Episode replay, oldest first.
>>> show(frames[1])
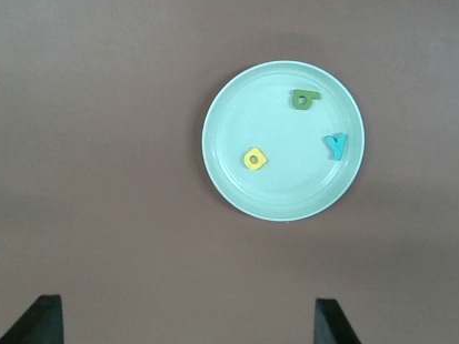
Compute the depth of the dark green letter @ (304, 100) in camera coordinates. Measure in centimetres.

About 53.2 cm from the camera.

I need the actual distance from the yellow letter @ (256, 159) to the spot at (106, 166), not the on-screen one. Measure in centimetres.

My estimate is 19.4 cm.

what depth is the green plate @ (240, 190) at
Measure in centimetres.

It's 55.5 cm away.

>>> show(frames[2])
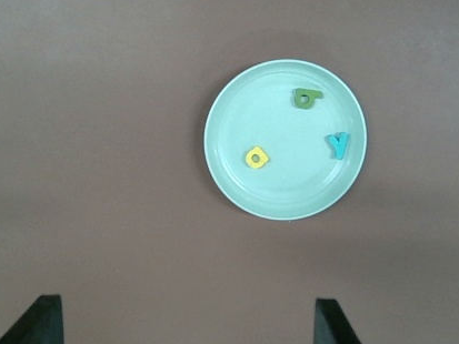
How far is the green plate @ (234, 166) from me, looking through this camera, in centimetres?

It's 55.0 cm away.

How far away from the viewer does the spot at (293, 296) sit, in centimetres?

About 59.5 cm from the camera.

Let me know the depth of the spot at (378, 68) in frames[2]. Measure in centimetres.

I'd say 53.2 cm.

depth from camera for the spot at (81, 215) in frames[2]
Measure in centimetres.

Depth: 57.0 cm.

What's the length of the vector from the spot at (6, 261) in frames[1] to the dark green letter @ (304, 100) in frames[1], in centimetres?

I get 45.3 cm.

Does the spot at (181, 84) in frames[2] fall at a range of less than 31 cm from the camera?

No.

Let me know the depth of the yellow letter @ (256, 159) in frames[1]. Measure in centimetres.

I'd say 54.7 cm.

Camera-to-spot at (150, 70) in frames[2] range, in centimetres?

Roughly 53.1 cm from the viewpoint.

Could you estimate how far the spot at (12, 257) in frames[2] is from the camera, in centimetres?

The depth is 58.3 cm.

